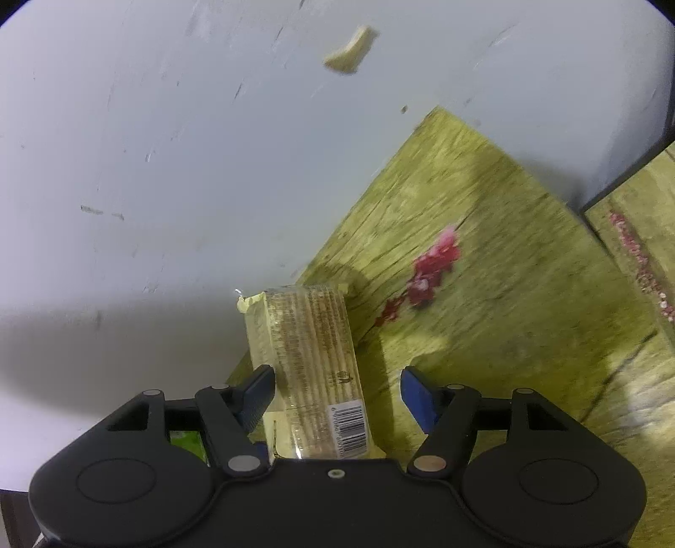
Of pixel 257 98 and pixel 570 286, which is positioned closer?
pixel 570 286

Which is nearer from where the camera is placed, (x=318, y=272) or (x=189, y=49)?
(x=189, y=49)

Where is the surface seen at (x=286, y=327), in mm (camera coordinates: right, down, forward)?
(-22, 14, 135)

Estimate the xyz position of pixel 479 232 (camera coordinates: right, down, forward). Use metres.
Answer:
(0.063, -0.027, 0.129)

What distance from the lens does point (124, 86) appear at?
0.343ft

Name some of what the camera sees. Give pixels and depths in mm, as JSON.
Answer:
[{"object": "pack", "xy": [316, 371], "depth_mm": 133}]

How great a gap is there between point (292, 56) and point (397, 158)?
3.24 inches

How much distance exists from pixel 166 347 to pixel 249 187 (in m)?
0.178

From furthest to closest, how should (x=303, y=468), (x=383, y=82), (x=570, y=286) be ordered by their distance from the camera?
(x=383, y=82) > (x=570, y=286) > (x=303, y=468)

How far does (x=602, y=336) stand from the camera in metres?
0.086

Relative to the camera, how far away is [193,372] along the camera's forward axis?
31.7 cm

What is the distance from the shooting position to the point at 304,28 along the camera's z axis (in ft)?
0.360

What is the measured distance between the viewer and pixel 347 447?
0.127 metres

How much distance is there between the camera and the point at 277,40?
111 millimetres

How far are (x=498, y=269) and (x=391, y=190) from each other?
0.077m

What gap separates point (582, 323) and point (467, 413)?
6.5 cm

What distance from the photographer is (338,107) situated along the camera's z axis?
0.507 ft

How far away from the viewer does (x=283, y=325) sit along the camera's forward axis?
13.5 centimetres
